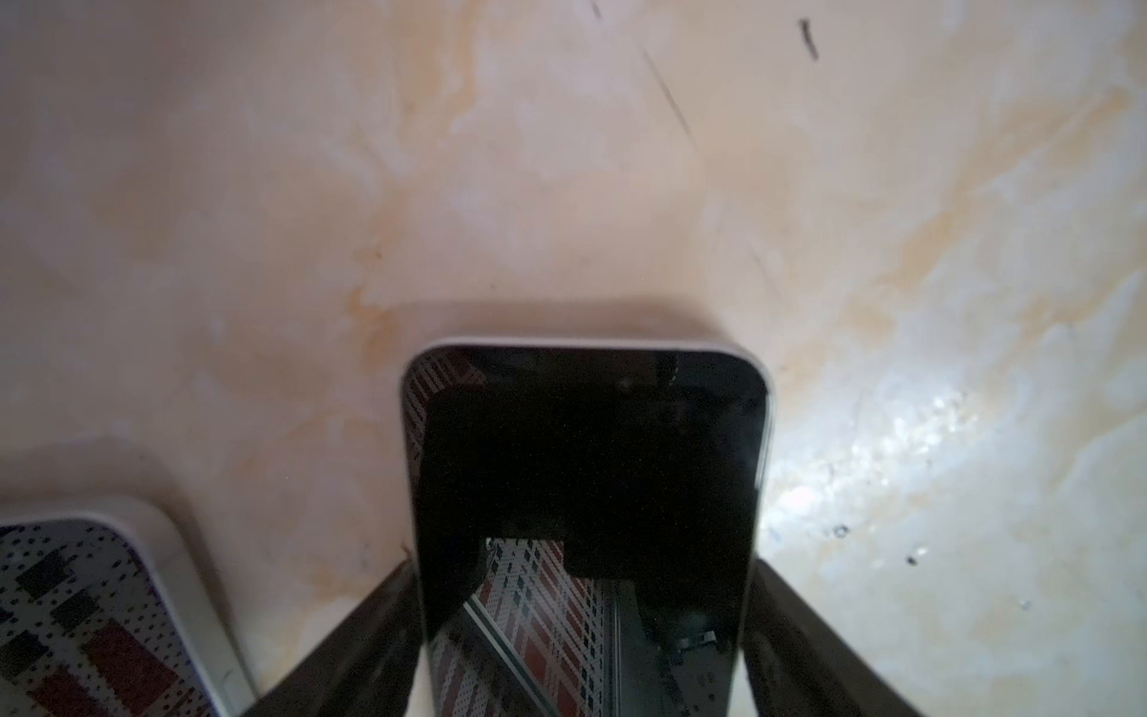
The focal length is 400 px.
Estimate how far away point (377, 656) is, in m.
0.073
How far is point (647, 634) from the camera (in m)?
0.083
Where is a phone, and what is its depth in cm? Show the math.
Pixel: (551, 598)
Edge pixels: (414, 528), (754, 528)
Span in pixels = 754 - 414 = 340 px
Physical span: about 6.6 cm
Depth = focal length * physical span / span in pixels = 400 * 6.6 / 340 = 7.8 cm
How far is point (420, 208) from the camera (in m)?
0.074
